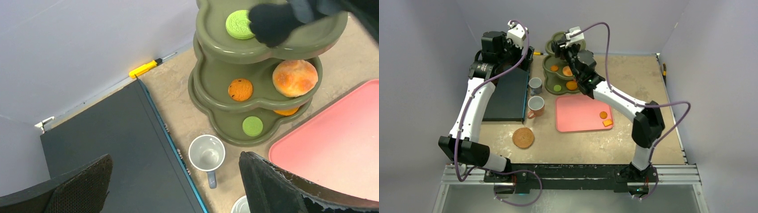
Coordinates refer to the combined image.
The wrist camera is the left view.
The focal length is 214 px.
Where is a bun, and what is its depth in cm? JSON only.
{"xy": [294, 78], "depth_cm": 32.5}
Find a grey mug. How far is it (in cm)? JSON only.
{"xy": [207, 154], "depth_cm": 40.6}
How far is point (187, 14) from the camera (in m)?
0.52
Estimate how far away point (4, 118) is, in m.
0.53
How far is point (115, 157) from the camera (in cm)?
47.4
